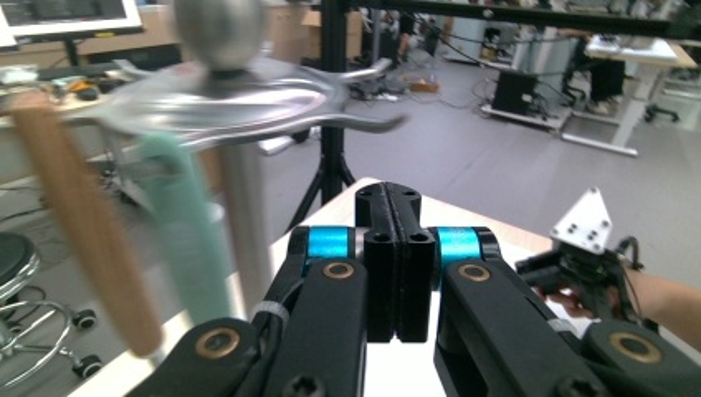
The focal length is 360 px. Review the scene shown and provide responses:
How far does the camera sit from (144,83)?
0.400 feet

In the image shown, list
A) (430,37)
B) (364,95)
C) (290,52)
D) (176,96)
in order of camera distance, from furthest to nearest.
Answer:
(430,37), (364,95), (290,52), (176,96)

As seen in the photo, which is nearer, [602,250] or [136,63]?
[602,250]

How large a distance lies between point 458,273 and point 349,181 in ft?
5.153

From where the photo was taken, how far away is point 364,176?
2241 millimetres

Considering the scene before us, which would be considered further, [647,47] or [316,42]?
[316,42]

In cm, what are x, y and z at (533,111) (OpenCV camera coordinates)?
(162.5, -75.4, 315.6)

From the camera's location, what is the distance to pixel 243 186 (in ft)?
0.476

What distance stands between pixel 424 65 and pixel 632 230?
3.281 m

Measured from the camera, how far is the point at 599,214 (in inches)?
15.93

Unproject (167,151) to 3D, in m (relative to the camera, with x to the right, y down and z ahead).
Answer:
(-0.052, -0.013, 0.102)

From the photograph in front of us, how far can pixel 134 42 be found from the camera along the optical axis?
2.176 metres

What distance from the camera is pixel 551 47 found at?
9.909ft

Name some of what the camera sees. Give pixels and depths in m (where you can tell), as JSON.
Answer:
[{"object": "mint handle", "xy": [185, 240]}, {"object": "wooden handle", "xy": [83, 248], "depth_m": 0.108}]

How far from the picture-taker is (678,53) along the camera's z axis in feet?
7.795

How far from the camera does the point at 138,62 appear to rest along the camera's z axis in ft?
7.304

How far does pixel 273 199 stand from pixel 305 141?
797 millimetres

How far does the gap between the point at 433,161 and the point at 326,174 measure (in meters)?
1.101
